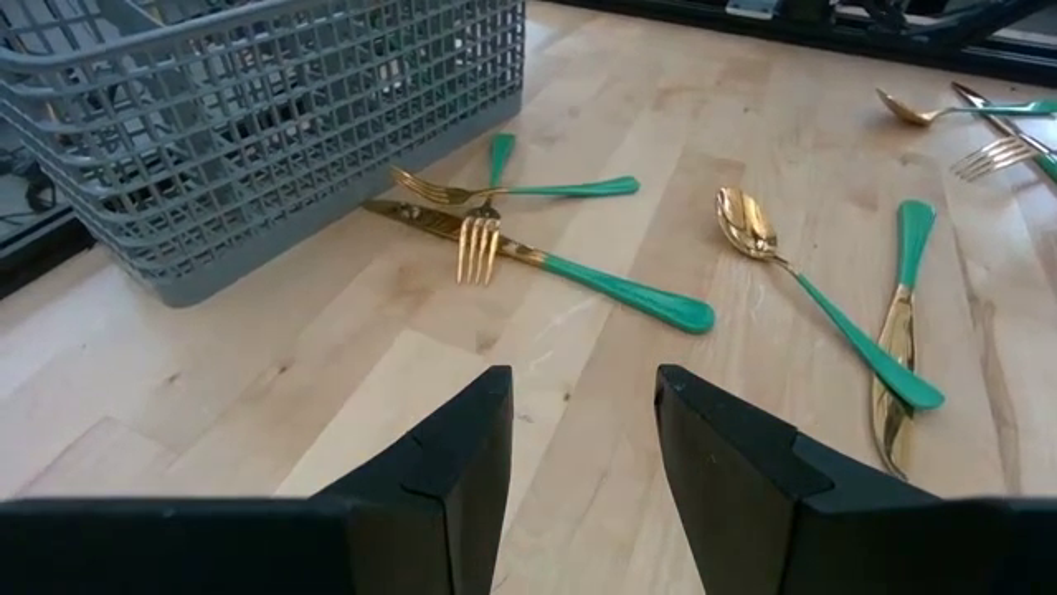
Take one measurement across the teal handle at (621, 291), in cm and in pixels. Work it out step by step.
Real size ≈ 9.9 cm
Edges: (542, 265), (713, 322)
Size in the image = √((713 − 542)² + (322 − 265)²) = 180 px
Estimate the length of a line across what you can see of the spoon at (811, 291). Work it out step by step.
Real size ≈ 16.5 cm
Edges: (717, 195), (925, 409)
Size in the image = √((925 − 717)² + (409 − 195)²) = 298 px
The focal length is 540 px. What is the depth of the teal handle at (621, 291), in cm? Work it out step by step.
Distance = focal length × real size ÷ size in the image = 540 × 9.9 ÷ 180 = 29.7 cm
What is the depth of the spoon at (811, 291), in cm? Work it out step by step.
Distance = focal length × real size ÷ size in the image = 540 × 16.5 ÷ 298 = 29.9 cm
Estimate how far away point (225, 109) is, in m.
0.256
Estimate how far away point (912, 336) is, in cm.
28.3
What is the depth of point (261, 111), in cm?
28.7
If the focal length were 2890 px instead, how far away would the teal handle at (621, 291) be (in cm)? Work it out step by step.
Distance = focal length × real size ÷ size in the image = 2890 × 9.9 ÷ 180 = 158.9 cm
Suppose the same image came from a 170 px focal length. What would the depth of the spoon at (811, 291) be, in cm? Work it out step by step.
Distance = focal length × real size ÷ size in the image = 170 × 16.5 ÷ 298 = 9.4 cm
